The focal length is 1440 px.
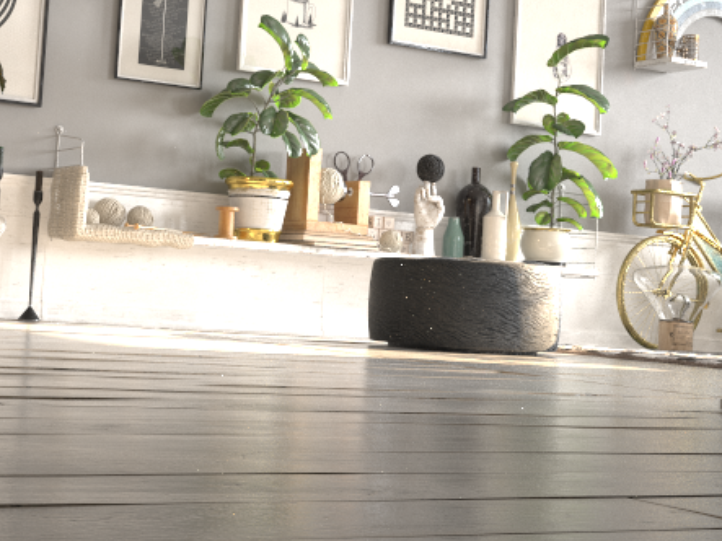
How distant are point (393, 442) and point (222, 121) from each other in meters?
4.78

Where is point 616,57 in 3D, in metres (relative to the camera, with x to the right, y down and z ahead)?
(1.34, -1.12, 7.67)

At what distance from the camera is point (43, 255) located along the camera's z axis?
592 cm

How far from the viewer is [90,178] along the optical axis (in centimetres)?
604

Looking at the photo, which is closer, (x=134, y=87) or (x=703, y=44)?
(x=134, y=87)

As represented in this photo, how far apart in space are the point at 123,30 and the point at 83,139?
0.51 meters

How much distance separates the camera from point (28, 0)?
5841mm

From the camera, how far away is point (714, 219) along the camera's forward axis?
8.07 m

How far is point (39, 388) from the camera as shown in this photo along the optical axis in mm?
2194

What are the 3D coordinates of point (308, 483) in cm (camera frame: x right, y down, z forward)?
(-5, 19, 130)

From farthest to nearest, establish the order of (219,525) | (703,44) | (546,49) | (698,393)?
(703,44) > (546,49) > (698,393) > (219,525)

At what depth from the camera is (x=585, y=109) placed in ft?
24.7

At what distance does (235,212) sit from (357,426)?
433cm

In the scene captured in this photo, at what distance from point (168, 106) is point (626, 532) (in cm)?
526

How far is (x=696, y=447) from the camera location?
77.0 inches

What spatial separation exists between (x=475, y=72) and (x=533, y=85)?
0.36 meters

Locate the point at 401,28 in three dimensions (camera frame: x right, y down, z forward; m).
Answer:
(0.19, -1.16, 6.88)

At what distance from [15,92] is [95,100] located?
368 millimetres

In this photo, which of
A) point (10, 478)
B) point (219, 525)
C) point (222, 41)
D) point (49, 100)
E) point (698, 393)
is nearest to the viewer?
point (219, 525)

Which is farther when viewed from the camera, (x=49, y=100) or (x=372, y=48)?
(x=372, y=48)

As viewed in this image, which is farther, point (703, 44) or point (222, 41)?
point (703, 44)

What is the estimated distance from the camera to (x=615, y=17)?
766 centimetres

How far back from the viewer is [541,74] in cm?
736
